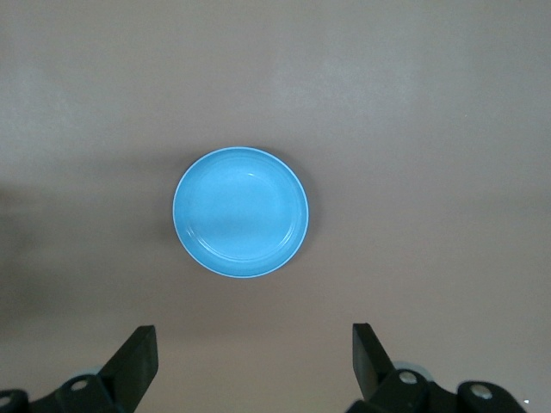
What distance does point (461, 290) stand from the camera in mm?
531

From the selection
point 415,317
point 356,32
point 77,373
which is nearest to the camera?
point 356,32

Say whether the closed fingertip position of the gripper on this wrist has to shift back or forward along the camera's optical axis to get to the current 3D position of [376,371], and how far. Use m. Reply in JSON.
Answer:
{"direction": "back", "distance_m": 0.050}

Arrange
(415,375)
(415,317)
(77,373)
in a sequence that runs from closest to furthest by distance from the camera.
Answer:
(415,375), (415,317), (77,373)

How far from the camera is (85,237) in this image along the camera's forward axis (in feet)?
1.706

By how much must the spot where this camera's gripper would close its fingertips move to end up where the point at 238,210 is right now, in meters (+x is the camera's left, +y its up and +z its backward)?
(0.048, 0.056, -0.337)

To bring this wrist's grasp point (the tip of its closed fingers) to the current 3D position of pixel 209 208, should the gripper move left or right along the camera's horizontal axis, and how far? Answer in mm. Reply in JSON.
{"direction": "left", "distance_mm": 91}

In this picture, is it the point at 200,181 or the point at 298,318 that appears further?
the point at 298,318

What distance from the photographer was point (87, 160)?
49.1cm

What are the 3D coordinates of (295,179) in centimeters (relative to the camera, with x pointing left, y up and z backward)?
(-2.5, 4.0, -46.6)

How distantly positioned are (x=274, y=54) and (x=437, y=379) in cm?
59.1

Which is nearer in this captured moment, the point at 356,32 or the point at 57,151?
the point at 356,32

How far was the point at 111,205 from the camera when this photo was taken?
19.96 inches

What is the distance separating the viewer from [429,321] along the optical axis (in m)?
0.545

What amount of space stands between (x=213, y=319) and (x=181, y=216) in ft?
0.615

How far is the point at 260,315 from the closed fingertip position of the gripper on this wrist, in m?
0.402

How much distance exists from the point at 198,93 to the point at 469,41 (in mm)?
376

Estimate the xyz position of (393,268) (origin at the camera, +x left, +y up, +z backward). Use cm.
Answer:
(-18.3, -9.5, -52.4)

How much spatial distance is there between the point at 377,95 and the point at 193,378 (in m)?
0.551

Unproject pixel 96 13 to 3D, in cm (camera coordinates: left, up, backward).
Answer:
(24.3, 26.2, -44.3)

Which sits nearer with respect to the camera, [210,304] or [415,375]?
[415,375]

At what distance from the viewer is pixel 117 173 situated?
49.5 cm

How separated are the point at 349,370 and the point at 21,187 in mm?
606

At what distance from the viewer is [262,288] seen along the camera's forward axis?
0.536 metres

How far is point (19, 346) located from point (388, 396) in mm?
698

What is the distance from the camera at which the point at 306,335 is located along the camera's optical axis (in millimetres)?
555

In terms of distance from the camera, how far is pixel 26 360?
0.577 metres
